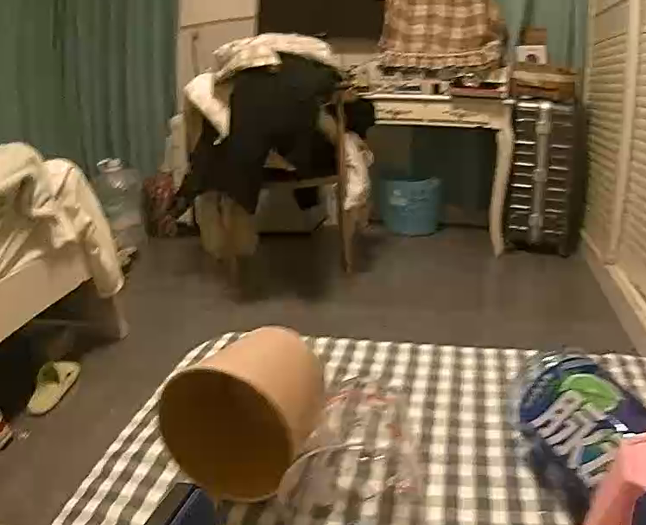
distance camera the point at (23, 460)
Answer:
110 centimetres
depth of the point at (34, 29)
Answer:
291 centimetres
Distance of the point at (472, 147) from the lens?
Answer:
253 centimetres
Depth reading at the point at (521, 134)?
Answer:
218 centimetres
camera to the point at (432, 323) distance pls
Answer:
172 centimetres
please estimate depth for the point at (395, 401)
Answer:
38 centimetres
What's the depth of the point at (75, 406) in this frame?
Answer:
132 centimetres
